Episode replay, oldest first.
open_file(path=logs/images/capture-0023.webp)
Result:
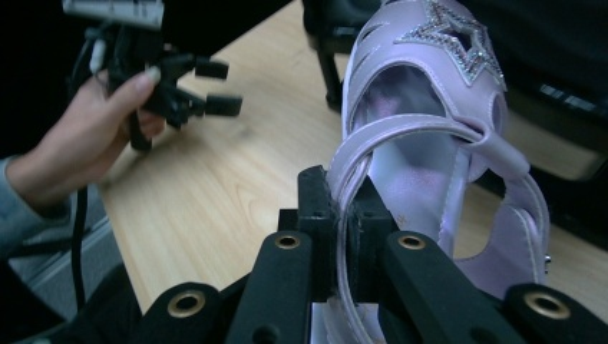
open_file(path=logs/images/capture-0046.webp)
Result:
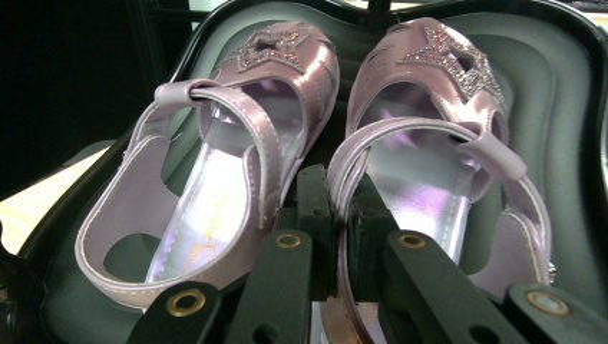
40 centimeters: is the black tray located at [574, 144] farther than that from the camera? No.
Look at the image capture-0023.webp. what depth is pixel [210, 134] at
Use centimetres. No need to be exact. 38 centimeters.
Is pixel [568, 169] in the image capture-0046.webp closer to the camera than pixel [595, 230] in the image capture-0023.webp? Yes.
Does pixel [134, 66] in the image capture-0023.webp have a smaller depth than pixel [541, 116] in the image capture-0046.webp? No.
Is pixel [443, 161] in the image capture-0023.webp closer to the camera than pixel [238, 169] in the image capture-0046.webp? Yes.
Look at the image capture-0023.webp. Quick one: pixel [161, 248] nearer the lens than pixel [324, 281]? No.
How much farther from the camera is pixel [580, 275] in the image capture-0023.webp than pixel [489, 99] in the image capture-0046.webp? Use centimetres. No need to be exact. 5 centimeters.
